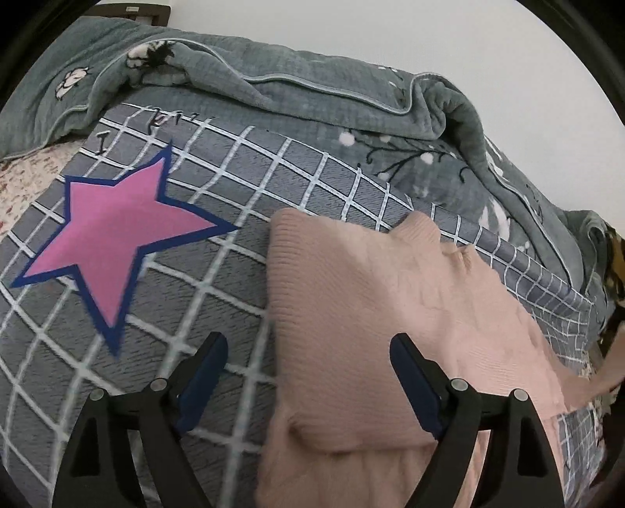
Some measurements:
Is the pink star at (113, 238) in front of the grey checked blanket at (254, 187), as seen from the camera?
yes

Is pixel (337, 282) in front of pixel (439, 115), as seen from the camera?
yes

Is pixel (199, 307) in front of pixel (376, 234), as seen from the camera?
yes

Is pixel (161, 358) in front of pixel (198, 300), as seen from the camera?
yes

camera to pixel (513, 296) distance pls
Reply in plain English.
0.282 m.

